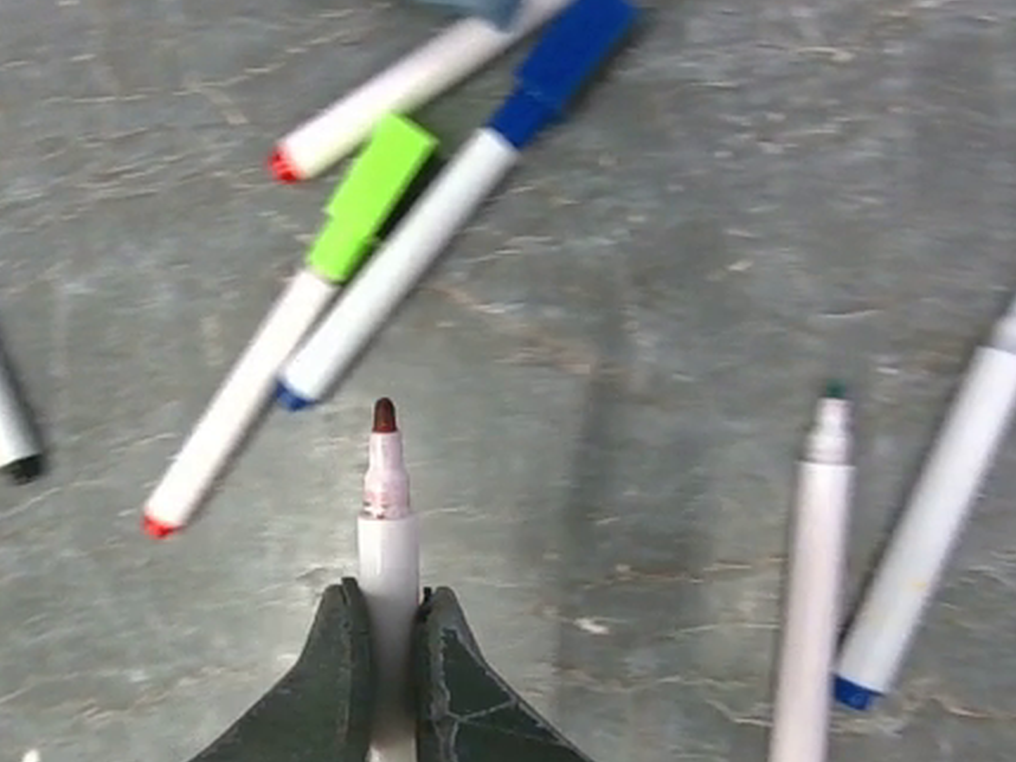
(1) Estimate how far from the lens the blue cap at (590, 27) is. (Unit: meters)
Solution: 0.173 meters from the camera.
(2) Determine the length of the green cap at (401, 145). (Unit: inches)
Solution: 1.4 inches, roughly.
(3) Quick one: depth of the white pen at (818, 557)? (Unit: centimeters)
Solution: Depth: 17.5 centimeters.
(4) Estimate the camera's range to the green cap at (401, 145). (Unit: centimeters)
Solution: Looks like 18.4 centimeters.
